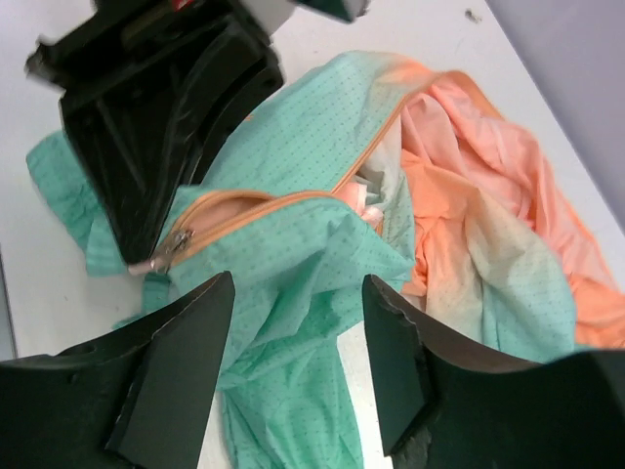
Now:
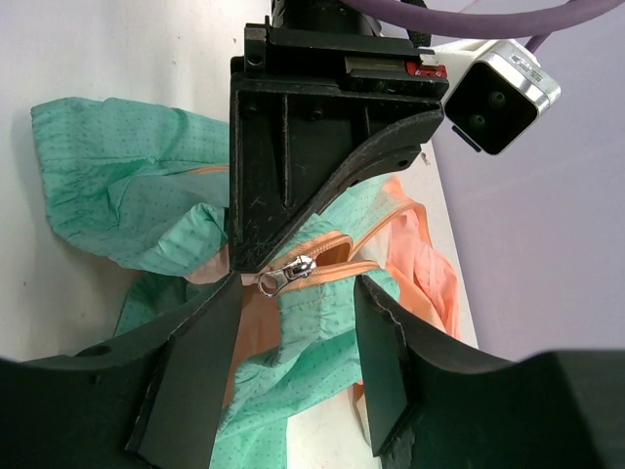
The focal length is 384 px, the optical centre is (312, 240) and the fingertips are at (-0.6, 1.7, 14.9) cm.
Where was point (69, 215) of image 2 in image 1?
[85, 228]
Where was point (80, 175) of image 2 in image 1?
[76, 196]
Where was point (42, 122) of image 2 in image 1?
[34, 167]
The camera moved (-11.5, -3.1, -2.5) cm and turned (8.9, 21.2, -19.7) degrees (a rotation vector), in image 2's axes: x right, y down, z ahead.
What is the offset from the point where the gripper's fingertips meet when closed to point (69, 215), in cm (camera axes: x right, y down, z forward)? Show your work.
In image 1: (85, 228)
Lens distortion: small
Corrected for the turn = (85, 228) rotated by (-8.9, -21.2, 19.7) degrees = (-152, 160)
Shift in x = -152 - 69 = -221 px
Pixels from centre = -152 - 312 = -464 px
Depth = (focal length × move right - pixels from centre × move ahead) / shift = (384 × (-11.5) - (-464) × (-2.5)) / (-221) = (-4416 - 1160) / (-221) = -5576 / (-221) = 25.2 cm
Right of the camera ≈ -16.2 cm
Down from the camera ≈ -1.7 cm
From the fingertips = (right, down, depth) - fingertips = (-16.2, -1.7, 25.2) - (-0.6, 1.7, 14.9) = (-15.6, -3.4, 10.3) cm
Between the fingers? no
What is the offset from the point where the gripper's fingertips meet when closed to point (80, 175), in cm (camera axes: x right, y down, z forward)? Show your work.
In image 1: (76, 196)
Lens distortion: small
Corrected for the turn = (76, 196) rotated by (-8.9, -21.2, 19.7) degrees = (-143, 117)
Shift in x = -143 - 80 = -223 px
Pixels from centre = -143 - 312 = -455 px
Depth = (focal length × move right - pixels from centre × move ahead) / shift = (384 × (-11.5) - (-455) × (-2.5)) / (-223) = (-4416 - 1137.5) / (-223) = -5553.5 / (-223) = 24.9 cm
Right of the camera ≈ -15.3 cm
Down from the camera ≈ -4.3 cm
From the fingertips = (right, down, depth) - fingertips = (-15.3, -4.3, 24.9) - (-0.6, 1.7, 14.9) = (-14.7, -6.0, 10.0) cm
Between the fingers? no
